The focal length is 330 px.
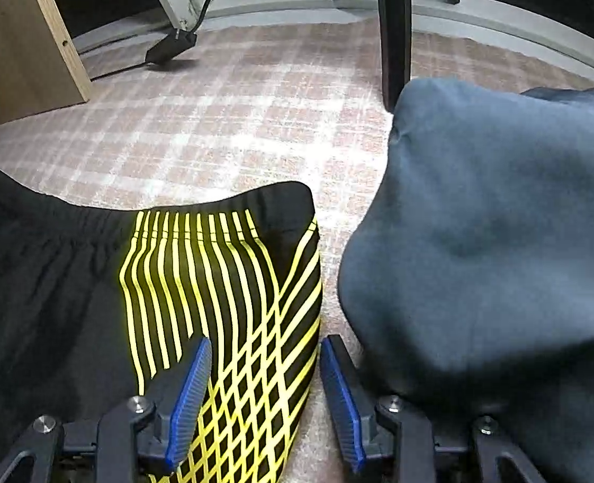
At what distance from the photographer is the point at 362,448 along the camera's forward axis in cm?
6.5

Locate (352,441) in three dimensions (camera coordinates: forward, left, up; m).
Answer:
(0.069, -0.015, -0.049)

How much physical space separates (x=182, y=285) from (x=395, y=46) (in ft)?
0.523

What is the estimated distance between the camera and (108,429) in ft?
0.189

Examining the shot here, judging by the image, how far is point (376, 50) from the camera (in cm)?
20.8

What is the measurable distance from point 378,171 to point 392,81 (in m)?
0.053

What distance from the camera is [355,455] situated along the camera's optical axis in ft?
0.209

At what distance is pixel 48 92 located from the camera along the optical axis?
0.263 m

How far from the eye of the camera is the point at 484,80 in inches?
7.02

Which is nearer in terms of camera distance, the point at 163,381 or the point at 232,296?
the point at 163,381

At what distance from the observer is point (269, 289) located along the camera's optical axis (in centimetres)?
13.0

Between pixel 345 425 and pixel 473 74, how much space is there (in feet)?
0.740

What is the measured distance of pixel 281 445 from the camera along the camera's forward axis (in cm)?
10.2

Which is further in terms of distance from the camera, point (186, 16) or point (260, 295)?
point (186, 16)

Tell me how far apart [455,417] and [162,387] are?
0.083 metres

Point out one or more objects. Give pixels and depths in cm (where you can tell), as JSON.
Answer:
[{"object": "plaid carpet", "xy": [237, 116]}, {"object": "power cable", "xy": [179, 42]}, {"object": "dark chair leg", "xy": [396, 37], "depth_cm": 13.8}, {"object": "bulky grey-blue garment", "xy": [518, 286]}]

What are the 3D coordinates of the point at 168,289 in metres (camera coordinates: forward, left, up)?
(0.138, 0.058, -0.022)

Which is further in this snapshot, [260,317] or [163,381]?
[260,317]
